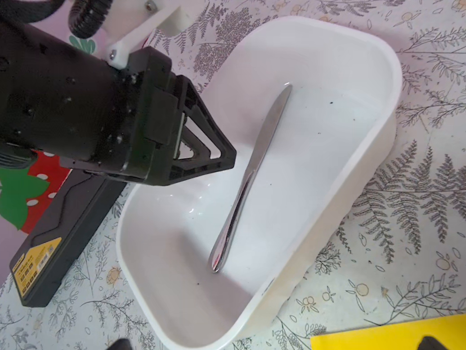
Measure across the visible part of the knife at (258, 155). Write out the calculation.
Real span ≈ 19.3 cm
Endpoints: (212, 271), (287, 83)
Span in the image = √((287 − 212)² + (271 − 83)²) = 202 px
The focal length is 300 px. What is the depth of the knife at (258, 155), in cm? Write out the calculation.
Depth = focal length × real span ÷ span in the image = 300 × 19.3 ÷ 202 = 28.7 cm
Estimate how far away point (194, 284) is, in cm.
28.2
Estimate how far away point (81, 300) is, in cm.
35.2
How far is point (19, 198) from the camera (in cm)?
48.7
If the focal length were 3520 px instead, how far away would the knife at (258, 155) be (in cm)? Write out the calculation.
Depth = focal length × real span ÷ span in the image = 3520 × 19.3 ÷ 202 = 336.3 cm
